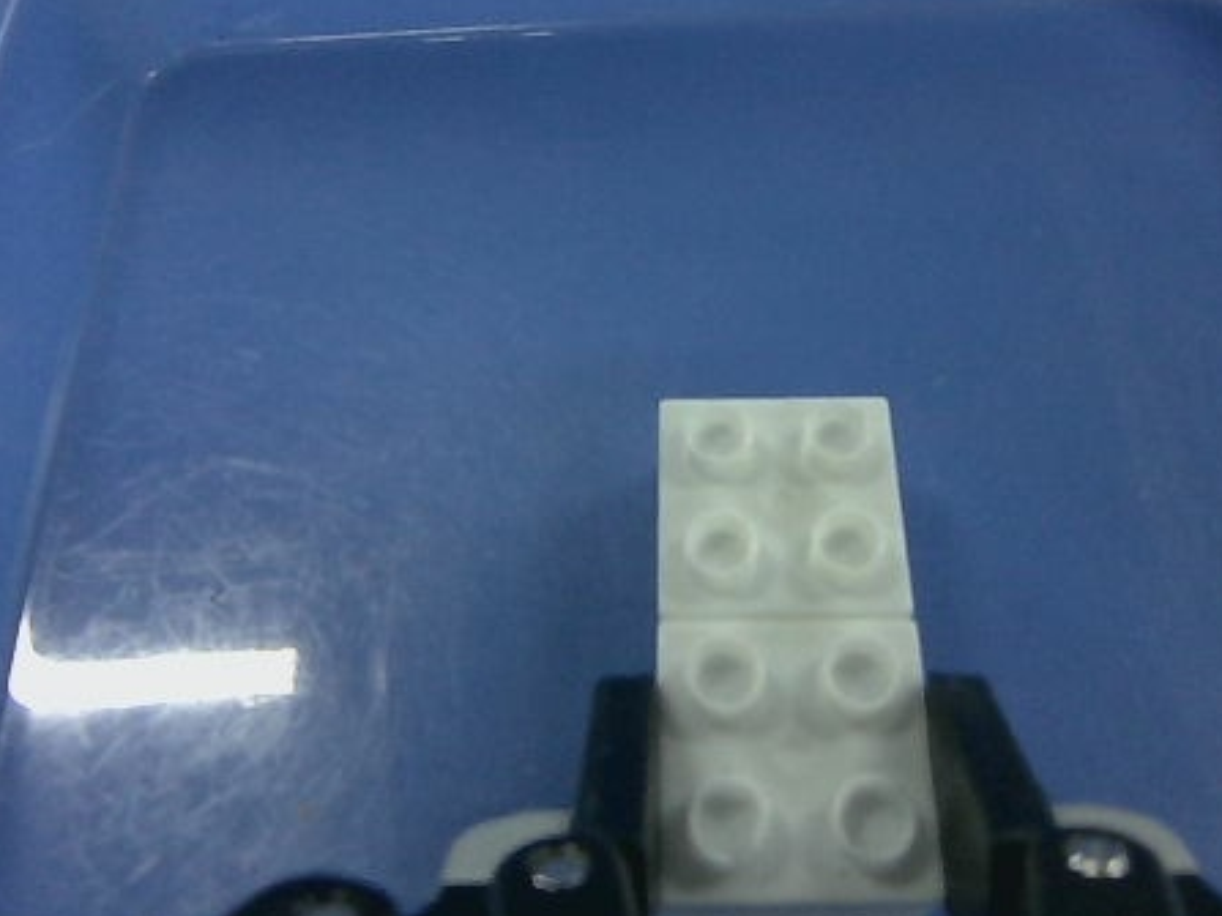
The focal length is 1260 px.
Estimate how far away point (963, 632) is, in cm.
17.5
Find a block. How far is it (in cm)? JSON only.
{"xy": [780, 488], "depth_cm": 16.5}
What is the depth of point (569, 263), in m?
0.214
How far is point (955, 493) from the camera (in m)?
0.188
